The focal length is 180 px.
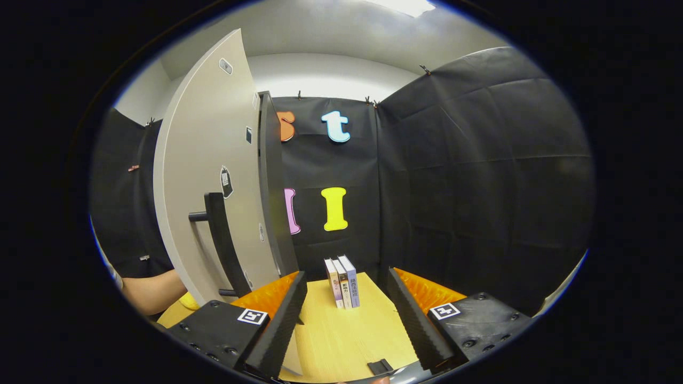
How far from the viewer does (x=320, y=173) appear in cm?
100.2

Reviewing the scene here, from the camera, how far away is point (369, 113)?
1.081m

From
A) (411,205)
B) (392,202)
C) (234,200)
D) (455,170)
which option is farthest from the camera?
(392,202)

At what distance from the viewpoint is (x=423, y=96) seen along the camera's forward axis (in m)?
0.651

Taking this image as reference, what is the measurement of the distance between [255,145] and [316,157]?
61.2 cm

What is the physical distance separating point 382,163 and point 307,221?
24.41 inches

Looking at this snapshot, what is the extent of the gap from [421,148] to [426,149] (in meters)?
0.033

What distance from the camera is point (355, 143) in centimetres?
105.1

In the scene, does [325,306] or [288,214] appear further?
[288,214]

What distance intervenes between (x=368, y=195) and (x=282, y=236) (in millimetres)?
680

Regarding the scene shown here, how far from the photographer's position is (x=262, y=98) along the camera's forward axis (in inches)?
16.09

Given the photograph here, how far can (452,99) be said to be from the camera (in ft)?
1.660

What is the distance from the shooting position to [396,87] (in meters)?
1.220

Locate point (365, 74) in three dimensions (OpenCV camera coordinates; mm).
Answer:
(214, -1242, 1157)

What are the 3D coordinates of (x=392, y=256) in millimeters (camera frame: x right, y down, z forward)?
(318, 424, 973)

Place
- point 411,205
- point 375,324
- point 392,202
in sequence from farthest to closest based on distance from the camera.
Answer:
point 392,202, point 411,205, point 375,324

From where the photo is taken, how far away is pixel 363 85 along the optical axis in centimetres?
112.6

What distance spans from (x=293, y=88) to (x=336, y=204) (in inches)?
39.10

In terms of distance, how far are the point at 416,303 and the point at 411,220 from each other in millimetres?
826

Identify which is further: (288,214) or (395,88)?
(395,88)

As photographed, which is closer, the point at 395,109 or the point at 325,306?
the point at 325,306

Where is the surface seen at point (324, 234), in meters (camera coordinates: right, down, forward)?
(-0.109, 0.269, 1.021)

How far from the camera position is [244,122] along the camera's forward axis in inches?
11.57
